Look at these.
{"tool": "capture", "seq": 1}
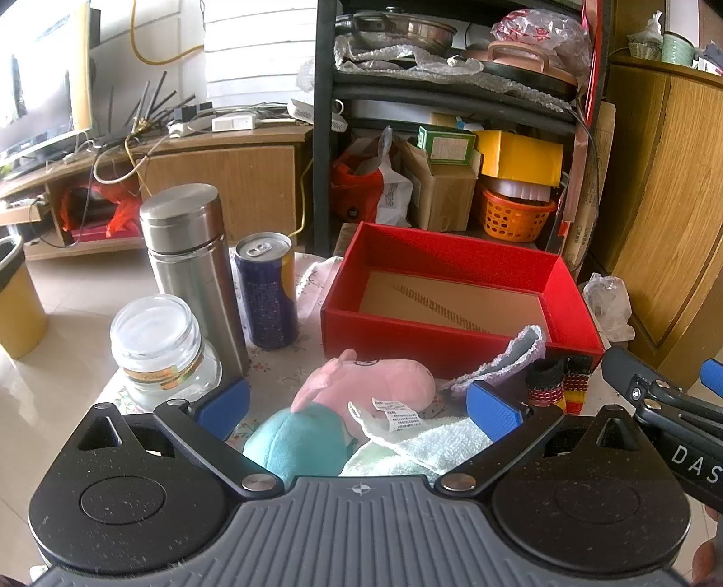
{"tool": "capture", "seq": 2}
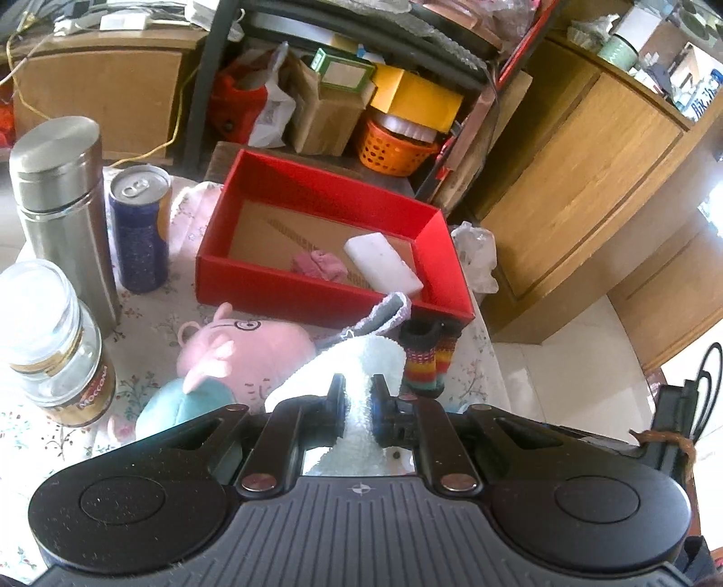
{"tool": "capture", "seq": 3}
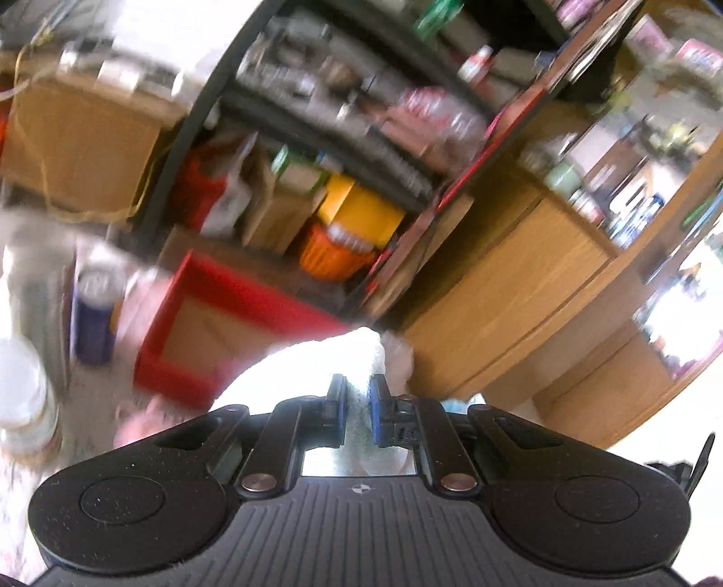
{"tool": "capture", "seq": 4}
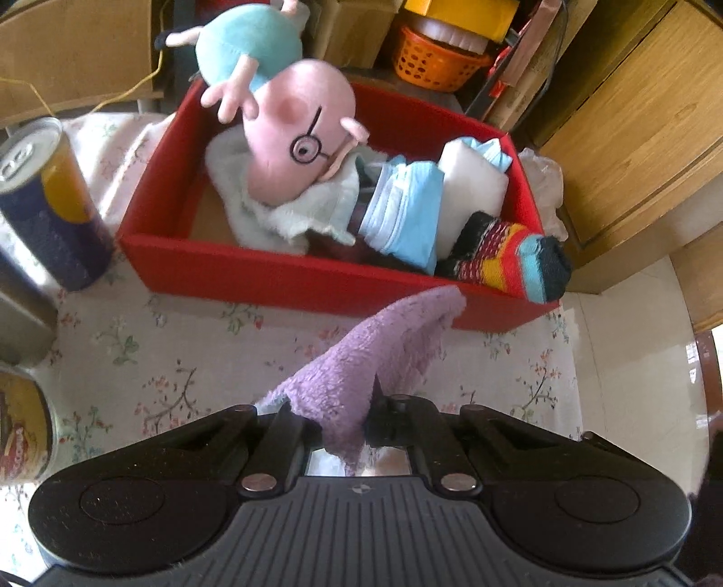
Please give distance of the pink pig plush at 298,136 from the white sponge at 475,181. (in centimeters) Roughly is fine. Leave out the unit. 13
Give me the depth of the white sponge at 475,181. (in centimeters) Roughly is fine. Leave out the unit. 23
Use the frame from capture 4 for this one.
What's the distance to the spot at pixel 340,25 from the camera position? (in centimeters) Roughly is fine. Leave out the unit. 45
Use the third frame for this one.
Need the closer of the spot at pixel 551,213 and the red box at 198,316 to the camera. red box at 198,316
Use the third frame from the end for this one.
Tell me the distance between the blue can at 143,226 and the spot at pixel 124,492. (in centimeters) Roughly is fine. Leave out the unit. 23
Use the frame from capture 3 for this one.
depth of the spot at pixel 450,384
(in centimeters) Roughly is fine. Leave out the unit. 85
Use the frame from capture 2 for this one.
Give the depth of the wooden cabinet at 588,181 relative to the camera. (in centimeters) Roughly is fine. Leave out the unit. 61
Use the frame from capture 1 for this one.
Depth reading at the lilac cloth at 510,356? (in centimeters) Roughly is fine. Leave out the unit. 24
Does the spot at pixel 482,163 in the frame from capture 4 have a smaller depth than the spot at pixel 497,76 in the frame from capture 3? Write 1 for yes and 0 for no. 1
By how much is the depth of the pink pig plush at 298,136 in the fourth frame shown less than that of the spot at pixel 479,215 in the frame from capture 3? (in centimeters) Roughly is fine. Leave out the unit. 78
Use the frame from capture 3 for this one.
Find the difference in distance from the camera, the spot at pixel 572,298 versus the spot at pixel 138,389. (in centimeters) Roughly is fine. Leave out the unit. 34
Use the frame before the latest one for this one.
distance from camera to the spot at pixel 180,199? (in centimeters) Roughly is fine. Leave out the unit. 71
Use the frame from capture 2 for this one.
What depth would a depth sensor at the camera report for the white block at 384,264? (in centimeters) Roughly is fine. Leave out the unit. 41
